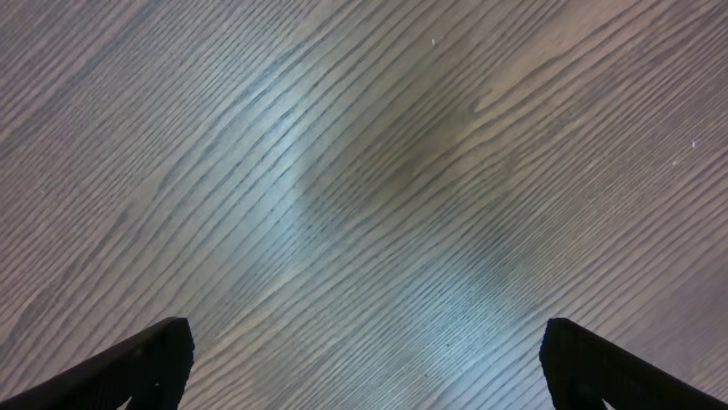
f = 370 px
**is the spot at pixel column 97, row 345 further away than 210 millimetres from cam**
Yes.

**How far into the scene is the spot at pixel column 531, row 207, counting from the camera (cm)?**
It's 29.0 centimetres away.

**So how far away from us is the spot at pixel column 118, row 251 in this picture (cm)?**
28.0 centimetres from the camera.

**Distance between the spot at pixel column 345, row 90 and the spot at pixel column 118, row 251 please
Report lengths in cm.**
It comes to 21.0 centimetres.

